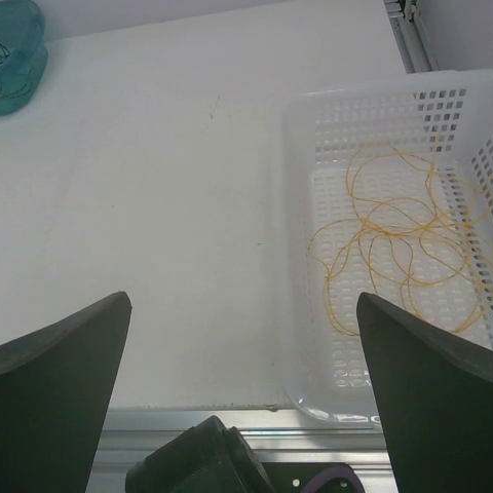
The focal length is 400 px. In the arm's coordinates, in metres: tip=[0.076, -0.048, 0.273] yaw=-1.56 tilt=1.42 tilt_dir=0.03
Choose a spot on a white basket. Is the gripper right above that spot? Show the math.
White basket: pixel (486, 125)
Where the gripper would land: (286, 415)
Gap right in the image ≈ 0.246 m
Gap up in the image ≈ 0.291 m
Image right, in the arm's axes = (cos(yaw), sin(yaw)) = (cos(-1.56), sin(-1.56)) = (0.011, -1.000)
Image up, in the arm's axes = (-sin(yaw), cos(yaw)) = (1.000, 0.011)
Move = gap right × image right + gap up × image up = 0.246 × (0.011, -1.000) + 0.291 × (1.000, 0.011) = (0.294, -0.243) m
Target = tip + move = (0.076, -0.048) + (0.294, -0.243) = (0.370, -0.291) m
Length of the move = √(0.294² + (-0.243)²) = 0.381 m
Lined up (within 0.02 m)? 0.381 ≥ 0.02, so no
